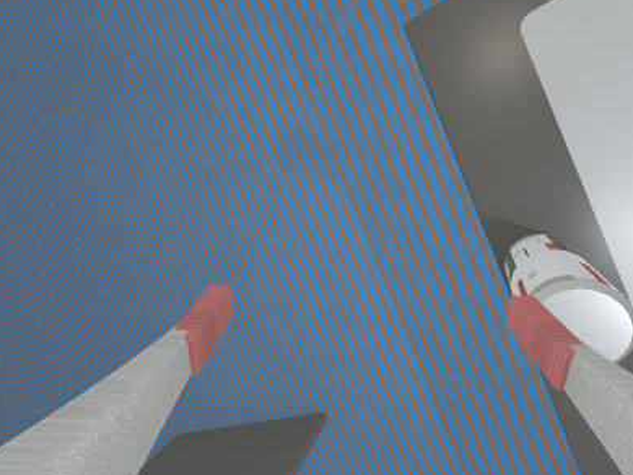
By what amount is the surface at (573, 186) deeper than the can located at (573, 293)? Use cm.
10.0
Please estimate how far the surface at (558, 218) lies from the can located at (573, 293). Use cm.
13.7
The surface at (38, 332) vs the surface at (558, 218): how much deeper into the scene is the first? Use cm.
165.1
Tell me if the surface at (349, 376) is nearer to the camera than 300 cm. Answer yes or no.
yes
